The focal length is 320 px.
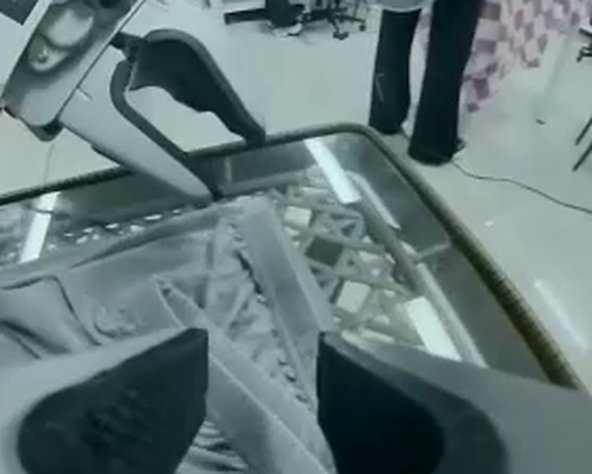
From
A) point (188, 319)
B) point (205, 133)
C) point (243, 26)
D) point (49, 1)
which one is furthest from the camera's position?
point (243, 26)

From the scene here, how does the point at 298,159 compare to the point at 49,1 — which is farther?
the point at 298,159

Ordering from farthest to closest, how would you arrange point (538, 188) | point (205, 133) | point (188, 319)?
1. point (205, 133)
2. point (538, 188)
3. point (188, 319)

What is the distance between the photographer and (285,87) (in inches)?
71.46

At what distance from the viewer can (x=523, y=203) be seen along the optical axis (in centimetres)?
118.5

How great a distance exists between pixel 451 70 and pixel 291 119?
0.858 meters

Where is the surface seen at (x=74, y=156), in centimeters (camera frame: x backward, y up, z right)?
(-137.2, 38.2, -114.8)

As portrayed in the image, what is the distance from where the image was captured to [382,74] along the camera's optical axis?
1.226 meters

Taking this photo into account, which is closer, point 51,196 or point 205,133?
point 51,196

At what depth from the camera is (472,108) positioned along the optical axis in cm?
121.0

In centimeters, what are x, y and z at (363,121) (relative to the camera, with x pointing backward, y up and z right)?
(-159.5, 60.4, 36.8)

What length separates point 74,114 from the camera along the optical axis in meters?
0.126

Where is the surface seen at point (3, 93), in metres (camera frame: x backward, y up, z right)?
(-0.102, 0.062, -0.138)

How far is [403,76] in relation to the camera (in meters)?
1.205

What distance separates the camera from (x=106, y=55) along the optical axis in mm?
127

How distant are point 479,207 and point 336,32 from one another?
2120 mm

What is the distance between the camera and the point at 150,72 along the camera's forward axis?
0.581 feet

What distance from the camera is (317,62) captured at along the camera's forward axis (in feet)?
6.798

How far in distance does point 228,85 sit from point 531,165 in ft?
5.454

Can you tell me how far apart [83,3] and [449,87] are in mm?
1199

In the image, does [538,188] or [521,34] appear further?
[538,188]

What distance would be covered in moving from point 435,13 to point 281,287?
112.1cm

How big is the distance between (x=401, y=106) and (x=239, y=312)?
1.354 m
